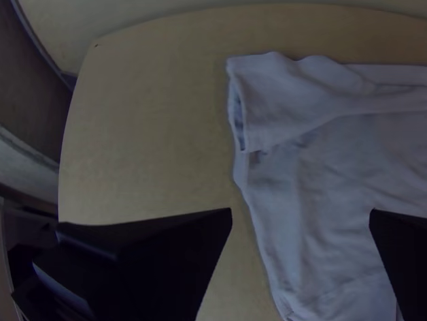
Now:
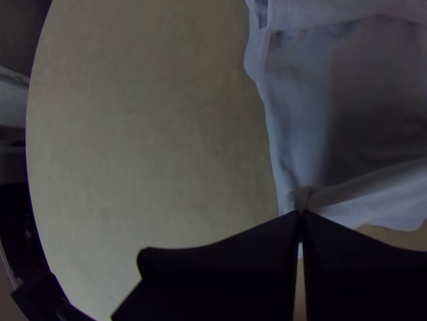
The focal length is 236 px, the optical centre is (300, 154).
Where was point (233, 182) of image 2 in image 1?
[233, 263]
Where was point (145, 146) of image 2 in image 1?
hidden
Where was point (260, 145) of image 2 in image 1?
[251, 236]
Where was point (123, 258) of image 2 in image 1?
hidden
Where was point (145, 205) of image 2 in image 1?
hidden
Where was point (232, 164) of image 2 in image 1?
[231, 251]
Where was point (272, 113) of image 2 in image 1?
[256, 213]
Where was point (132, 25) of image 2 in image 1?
[145, 141]
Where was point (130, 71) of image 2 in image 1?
[149, 180]
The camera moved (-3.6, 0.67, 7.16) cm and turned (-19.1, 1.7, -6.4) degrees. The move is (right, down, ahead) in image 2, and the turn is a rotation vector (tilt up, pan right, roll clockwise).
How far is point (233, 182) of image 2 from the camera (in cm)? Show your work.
In image 1: (233, 263)
Lens distortion: too large to triangulate
Depth by eye ≈ 19.5 cm
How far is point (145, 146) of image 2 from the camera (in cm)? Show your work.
In image 1: hidden, so can't triangulate
Depth by eye ≈ 17.7 cm
